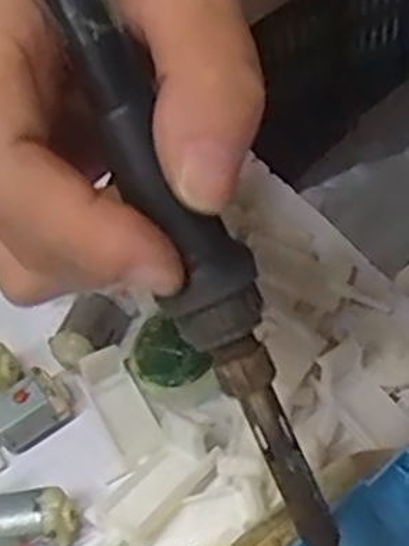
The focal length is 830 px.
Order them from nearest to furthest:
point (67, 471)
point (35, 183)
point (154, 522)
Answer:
point (35, 183) < point (154, 522) < point (67, 471)

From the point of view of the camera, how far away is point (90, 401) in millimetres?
297

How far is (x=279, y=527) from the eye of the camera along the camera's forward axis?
0.22m

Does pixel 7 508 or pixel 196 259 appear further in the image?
pixel 7 508

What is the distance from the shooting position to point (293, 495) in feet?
0.61

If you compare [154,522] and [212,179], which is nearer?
[212,179]

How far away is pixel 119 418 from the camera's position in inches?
11.52

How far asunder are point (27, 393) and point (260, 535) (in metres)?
0.11

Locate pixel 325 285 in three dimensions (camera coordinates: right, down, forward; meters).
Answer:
(0.046, 0.005, 0.311)

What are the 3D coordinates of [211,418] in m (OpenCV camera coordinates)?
(0.003, 0.051, 0.290)

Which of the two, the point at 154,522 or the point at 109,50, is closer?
the point at 109,50

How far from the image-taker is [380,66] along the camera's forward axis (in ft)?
3.63

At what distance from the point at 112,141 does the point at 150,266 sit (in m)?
0.03

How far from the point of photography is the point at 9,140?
16.0 cm

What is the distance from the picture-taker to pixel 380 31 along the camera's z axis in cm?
108.0

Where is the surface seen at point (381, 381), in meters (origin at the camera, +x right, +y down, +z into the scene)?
(0.062, 0.038, 0.287)

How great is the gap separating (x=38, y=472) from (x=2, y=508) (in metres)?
0.03

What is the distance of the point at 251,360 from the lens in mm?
180

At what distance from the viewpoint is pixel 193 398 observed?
294 millimetres

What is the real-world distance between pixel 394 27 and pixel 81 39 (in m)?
1.00

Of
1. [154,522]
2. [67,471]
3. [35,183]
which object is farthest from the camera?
[67,471]

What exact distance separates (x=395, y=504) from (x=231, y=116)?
124 mm

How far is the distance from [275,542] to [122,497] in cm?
6.6
